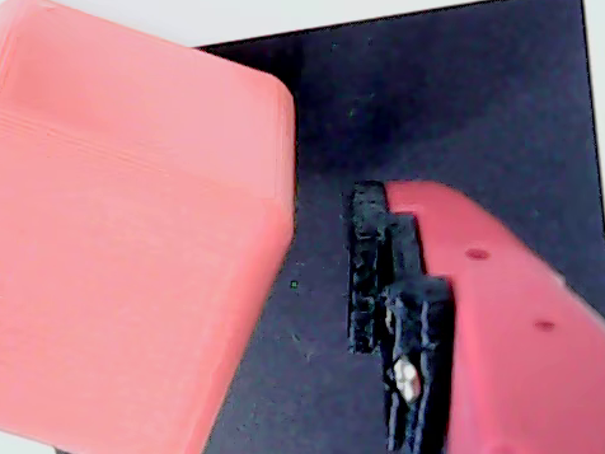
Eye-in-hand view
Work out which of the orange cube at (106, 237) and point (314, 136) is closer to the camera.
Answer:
orange cube at (106, 237)
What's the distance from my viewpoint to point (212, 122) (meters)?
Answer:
0.116
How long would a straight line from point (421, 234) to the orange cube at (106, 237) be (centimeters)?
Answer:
4.3
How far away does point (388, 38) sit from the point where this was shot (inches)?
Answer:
6.0
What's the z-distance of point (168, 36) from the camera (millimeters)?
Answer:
151
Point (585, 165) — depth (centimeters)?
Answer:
16.2
